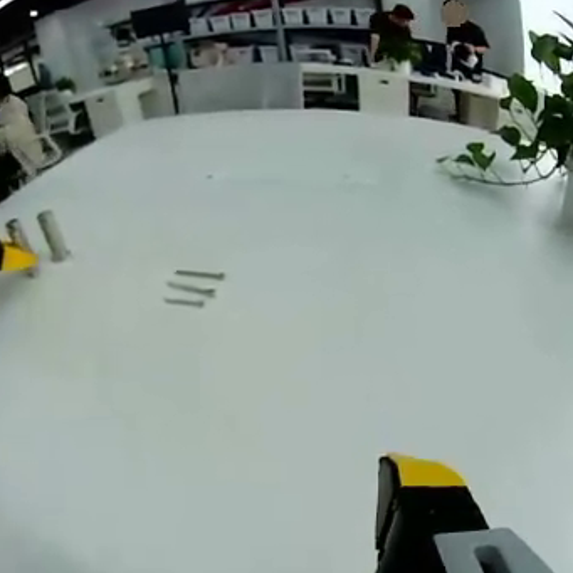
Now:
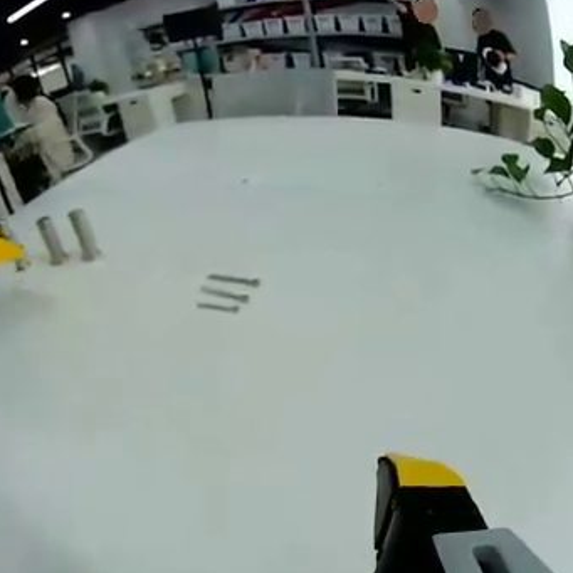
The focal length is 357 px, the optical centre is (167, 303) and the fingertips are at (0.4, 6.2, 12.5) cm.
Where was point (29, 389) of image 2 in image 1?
[9, 389]
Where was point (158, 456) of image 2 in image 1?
[138, 451]
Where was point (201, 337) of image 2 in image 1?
[173, 334]
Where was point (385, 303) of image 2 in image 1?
[352, 294]
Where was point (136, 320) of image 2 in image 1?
[108, 318]
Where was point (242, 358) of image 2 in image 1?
[213, 352]
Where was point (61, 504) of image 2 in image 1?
[49, 504]
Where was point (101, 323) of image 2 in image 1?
[75, 322]
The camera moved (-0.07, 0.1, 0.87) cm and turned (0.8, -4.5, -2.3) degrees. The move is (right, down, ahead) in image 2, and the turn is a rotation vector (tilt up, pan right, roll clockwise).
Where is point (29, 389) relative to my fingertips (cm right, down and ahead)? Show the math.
Same point in image 1: (9, 389)
Lens distortion: too large to triangulate
Depth: about 28.5 cm
Right of the camera: about -11.9 cm
Down from the camera: about 7.4 cm
Offset = (right, down, depth) - fingertips = (-11.9, 7.4, 28.5) - (0.4, 6.2, 12.5) = (-12.3, 1.2, 16.0) cm
Is that point where the fingertips would close? no
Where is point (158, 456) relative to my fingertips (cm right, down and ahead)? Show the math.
Same point in image 1: (138, 451)
Lens distortion: small
Without the rotation = (138, 451) rotated by (-0.8, 4.5, 2.3) degrees = (160, 456)
Disparity in x = 160 - 158 = 2 px, too small to triangulate
Depth: about 21.2 cm
Right of the camera: about -0.5 cm
Down from the camera: about 9.7 cm
Offset = (right, down, depth) - fingertips = (-0.5, 9.7, 21.2) - (0.4, 6.2, 12.5) = (-0.9, 3.5, 8.7) cm
Is that point where the fingertips would close? no
